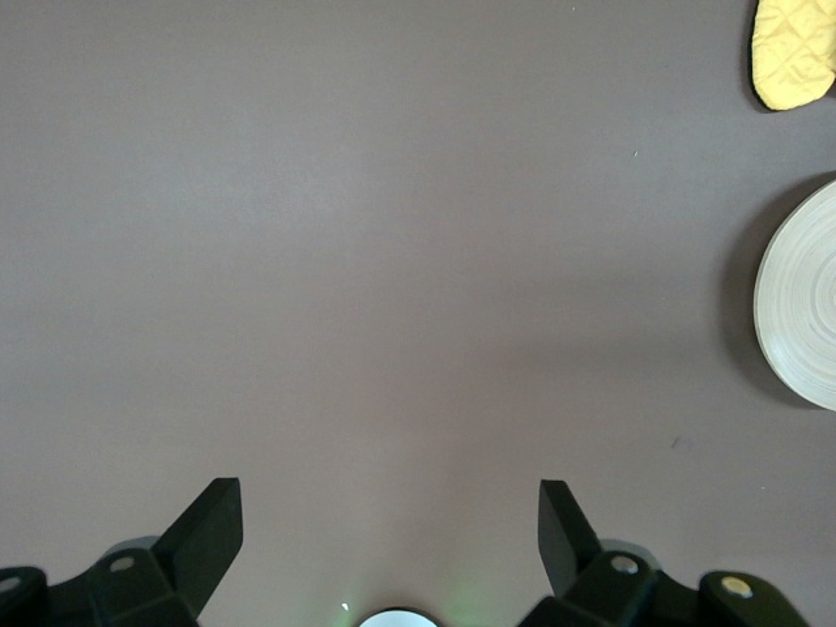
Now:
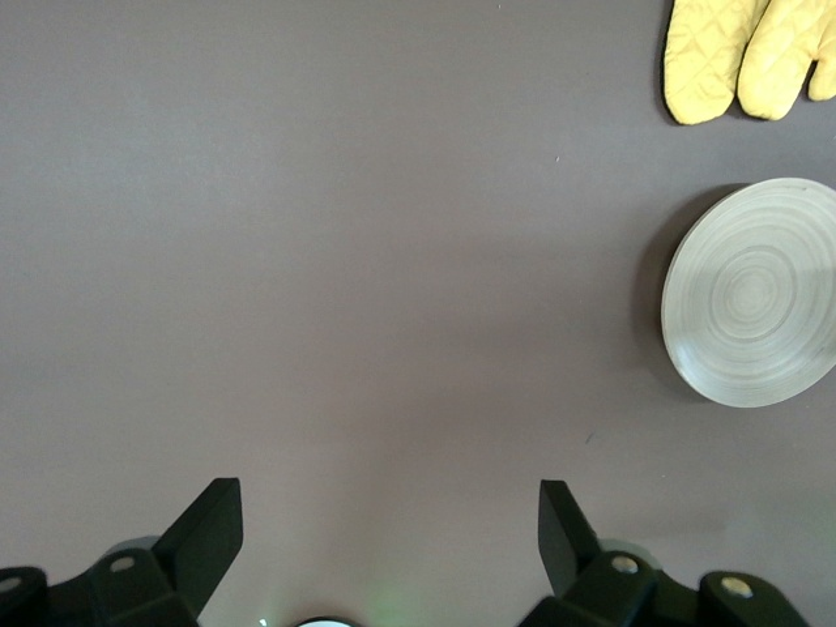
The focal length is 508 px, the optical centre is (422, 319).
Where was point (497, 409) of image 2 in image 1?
[575, 408]
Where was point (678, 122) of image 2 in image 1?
[770, 108]
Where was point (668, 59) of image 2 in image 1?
[756, 44]
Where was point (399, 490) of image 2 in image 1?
[476, 486]
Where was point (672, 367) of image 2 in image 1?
[768, 369]
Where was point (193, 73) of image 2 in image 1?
[290, 93]
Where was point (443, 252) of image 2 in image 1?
[519, 250]
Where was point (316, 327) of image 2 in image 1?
[397, 323]
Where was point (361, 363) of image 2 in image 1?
[439, 359]
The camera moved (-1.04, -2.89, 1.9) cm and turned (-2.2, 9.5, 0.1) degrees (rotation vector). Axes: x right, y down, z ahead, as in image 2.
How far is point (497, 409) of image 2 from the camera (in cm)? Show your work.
Match in image 1: (575, 408)
Lens distortion: small
Corrected for the turn = (575, 408) rotated by (2.2, -9.5, -0.1) degrees = (486, 385)
Parallax in y = 385 - 409 = -24 px
Pixels from centre = 385 - 319 = 66 px
Depth = (focal length × move down - pixels from centre × move ahead) / parallax = (508 × (-2.89) - 66 × 1.9) / (-24) = (-1468.12 - 125.4) / (-24) = -1593.52 / (-24) = 66.4 cm
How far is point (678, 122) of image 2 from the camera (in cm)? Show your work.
Match in image 1: (770, 108)
Lens distortion: small
Corrected for the turn = (770, 108) rotated by (2.2, -9.5, -0.1) degrees = (662, 105)
Parallax in y = 105 - 122 = -17 px
Pixels from centre = 105 - 319 = -214 px
Depth = (focal length × move down - pixels from centre × move ahead) / parallax = (508 × (-2.89) - (-214) × 1.9) / (-17) = (-1468.12 - (-406.6)) / (-17) = -1061.52 / (-17) = 62.4 cm
